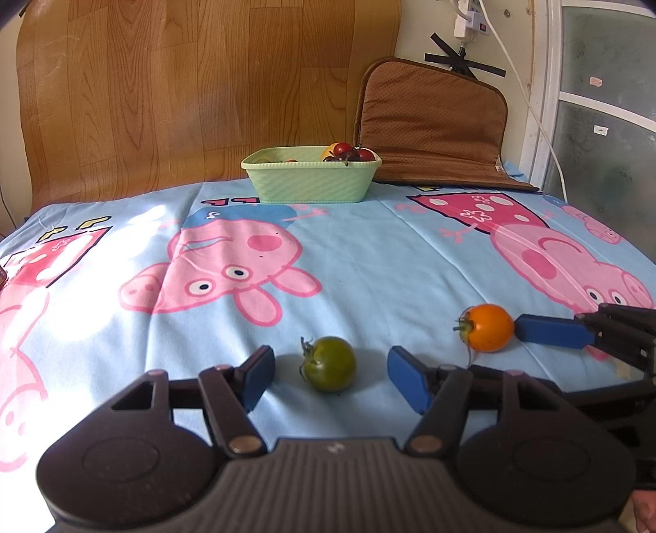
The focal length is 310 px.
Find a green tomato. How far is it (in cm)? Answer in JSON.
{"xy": [329, 367], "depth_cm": 13.9}
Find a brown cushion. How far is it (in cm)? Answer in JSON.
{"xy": [436, 124], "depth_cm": 54.3}
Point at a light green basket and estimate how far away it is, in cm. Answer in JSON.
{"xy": [310, 180], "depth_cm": 34.1}
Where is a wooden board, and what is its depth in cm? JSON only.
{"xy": [140, 96], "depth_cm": 37.7}
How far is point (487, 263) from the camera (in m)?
0.256
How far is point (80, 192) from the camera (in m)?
0.413
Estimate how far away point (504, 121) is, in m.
0.581
